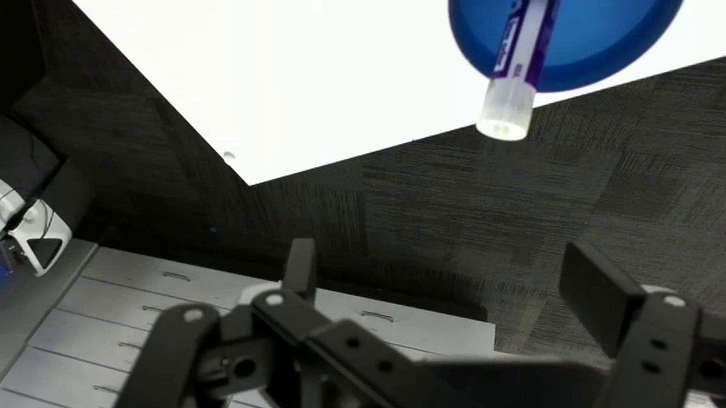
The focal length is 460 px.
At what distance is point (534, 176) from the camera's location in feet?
3.887

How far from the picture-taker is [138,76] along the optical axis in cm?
124.4

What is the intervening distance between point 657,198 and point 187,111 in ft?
3.838

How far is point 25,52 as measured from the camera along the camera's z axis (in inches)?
44.93

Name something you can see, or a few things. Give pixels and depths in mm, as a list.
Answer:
- marker (523, 52): 171 mm

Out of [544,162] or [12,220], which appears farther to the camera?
[12,220]

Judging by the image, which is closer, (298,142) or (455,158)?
(298,142)

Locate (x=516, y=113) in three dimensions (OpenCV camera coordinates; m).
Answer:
(0.055, -0.033, 0.167)

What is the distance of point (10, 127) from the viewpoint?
4.828 ft

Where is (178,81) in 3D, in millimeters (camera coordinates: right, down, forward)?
(-142, -94, 350)

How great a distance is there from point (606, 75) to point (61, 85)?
1.545m

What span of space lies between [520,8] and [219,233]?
1.746 meters

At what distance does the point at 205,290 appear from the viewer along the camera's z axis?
1.799 meters

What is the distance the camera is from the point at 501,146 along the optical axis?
1.136m

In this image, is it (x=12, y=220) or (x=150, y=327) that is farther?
(x=150, y=327)

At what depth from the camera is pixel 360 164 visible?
1305mm

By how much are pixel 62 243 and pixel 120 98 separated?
73.8 centimetres

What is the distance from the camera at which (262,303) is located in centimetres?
11.2
